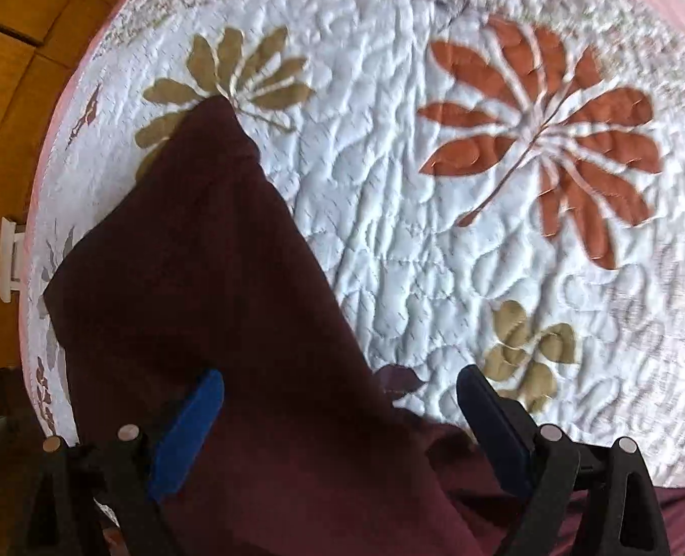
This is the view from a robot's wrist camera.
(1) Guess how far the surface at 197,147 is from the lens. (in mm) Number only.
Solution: 156
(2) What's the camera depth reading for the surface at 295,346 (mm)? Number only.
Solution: 144
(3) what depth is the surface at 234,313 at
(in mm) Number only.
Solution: 147
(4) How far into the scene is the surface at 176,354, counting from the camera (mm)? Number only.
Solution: 140
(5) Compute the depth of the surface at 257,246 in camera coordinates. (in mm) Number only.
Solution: 150
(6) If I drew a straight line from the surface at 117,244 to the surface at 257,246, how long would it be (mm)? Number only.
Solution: 95
